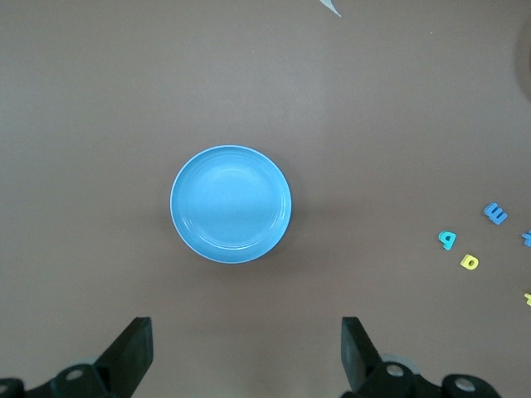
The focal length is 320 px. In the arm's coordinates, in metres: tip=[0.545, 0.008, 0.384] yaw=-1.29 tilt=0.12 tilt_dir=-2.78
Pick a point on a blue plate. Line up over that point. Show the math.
Blue plate: pixel (229, 198)
Going straight down, the gripper lands at: (259, 191)
Gap right in the picture ≈ -0.051 m
Gap up in the picture ≈ -0.010 m
Picture right, in the arm's axes = (cos(yaw), sin(yaw)) = (cos(-1.29), sin(-1.29)) = (0.277, -0.961)
Picture up, in the arm's axes = (-sin(yaw), cos(yaw)) = (0.961, 0.277)
Move = gap right × picture right + gap up × picture up = -0.051 × (0.277, -0.961) + (-0.010) × (0.961, 0.277) = (-0.024, 0.046) m
Goal = tip + move = (0.545, 0.008) + (-0.024, 0.046) = (0.521, 0.054) m
Length of the move = √((-0.024)² + 0.046²) = 0.052 m
Lined up already (within 0.02 m)? 0.052 ≥ 0.02, so no
